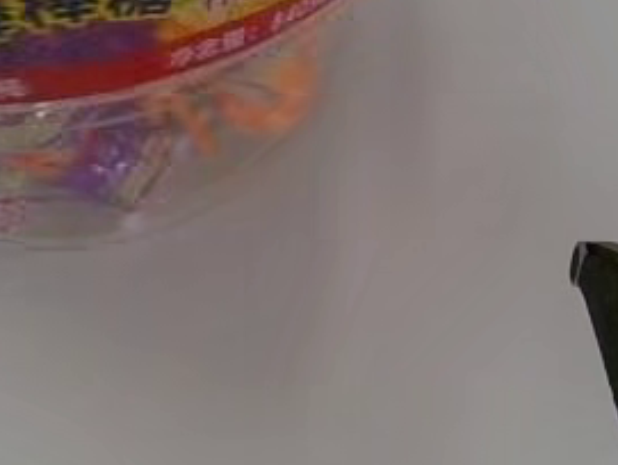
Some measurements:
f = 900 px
(1) Q: distance between pixel column 90, row 85 and pixel column 217, row 42 in metres? Number only.
Solution: 0.018
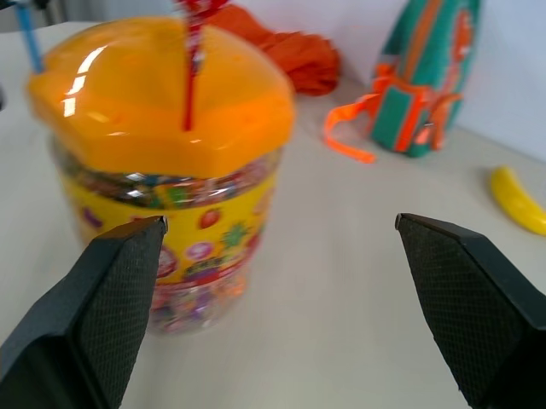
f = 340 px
(2) Q: distance between pixel column 124, row 290 and pixel column 508, row 277 in metres? Number only.
Solution: 0.078
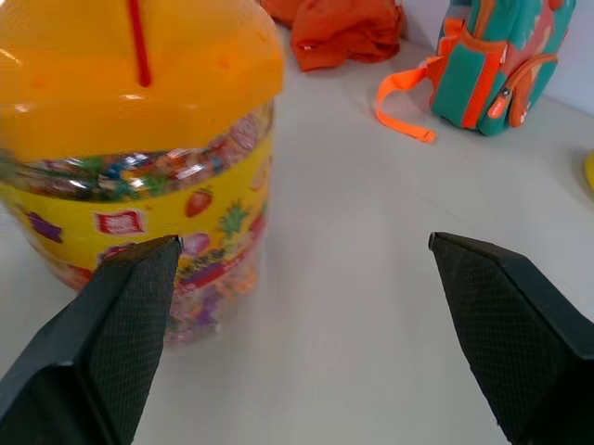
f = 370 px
(3) Q: distance between pixel column 437, row 91 and pixel column 497, row 99 in metres? Number only.
Solution: 0.073
